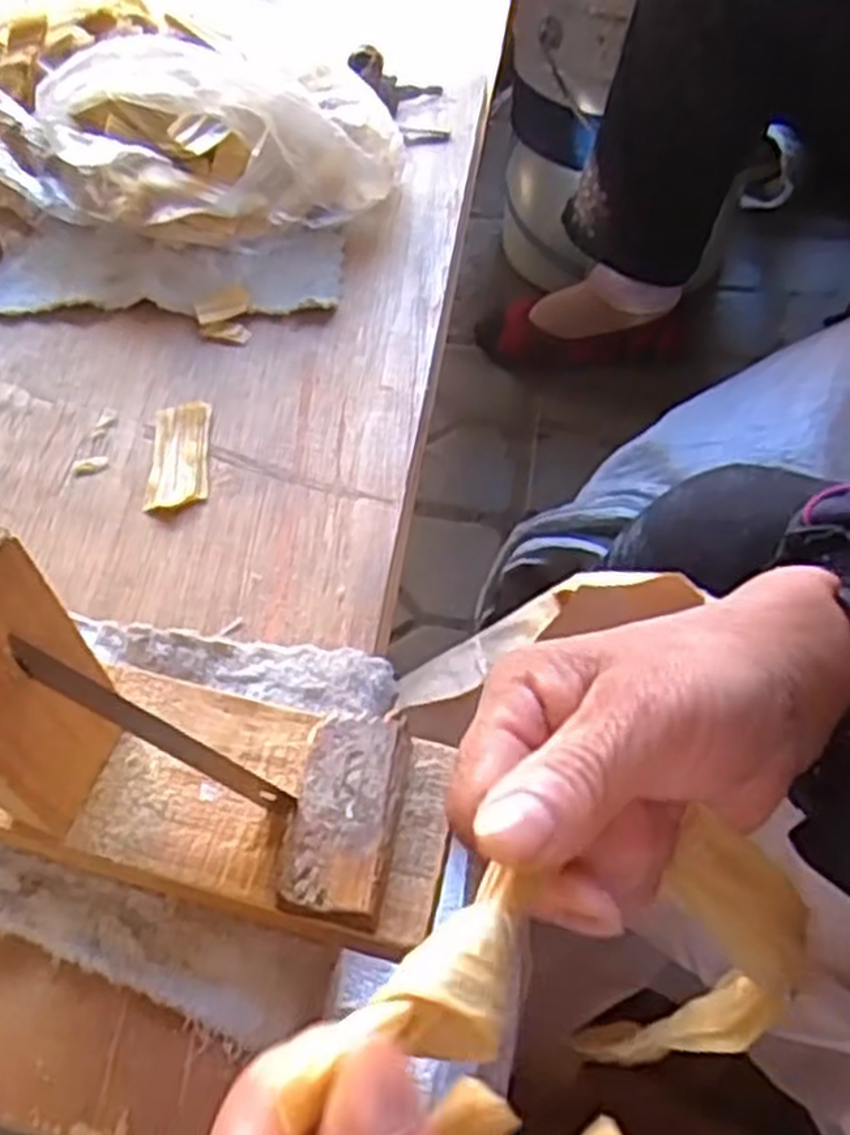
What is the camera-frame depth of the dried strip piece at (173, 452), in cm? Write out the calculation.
Opposite edges: (191, 401), (175, 513)
True span across the line of sight ≈ 4.8 cm
Span in the image = √((191 - 175)² + (513 - 401)²) = 113 px
Focal length ≈ 940 px
Depth = focal length × true span / span in the image = 940 × 4.8 / 113 = 39.9 cm
